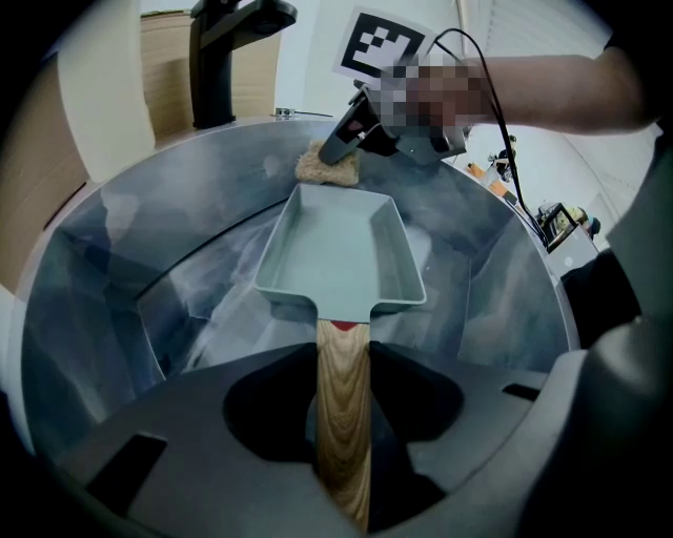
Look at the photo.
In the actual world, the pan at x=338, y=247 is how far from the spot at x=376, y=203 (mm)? Around 115 mm, point to point.
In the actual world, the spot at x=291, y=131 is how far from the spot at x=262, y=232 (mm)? Around 155 mm, point to point.
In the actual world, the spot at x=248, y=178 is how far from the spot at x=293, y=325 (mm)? Around 197 mm, point to point.
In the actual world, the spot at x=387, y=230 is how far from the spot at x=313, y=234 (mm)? Around 118 mm, point to point.
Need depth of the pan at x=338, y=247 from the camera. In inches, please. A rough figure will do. Around 9 in.
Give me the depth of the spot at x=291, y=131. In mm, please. The camera is 184 mm from the spot at x=291, y=131.
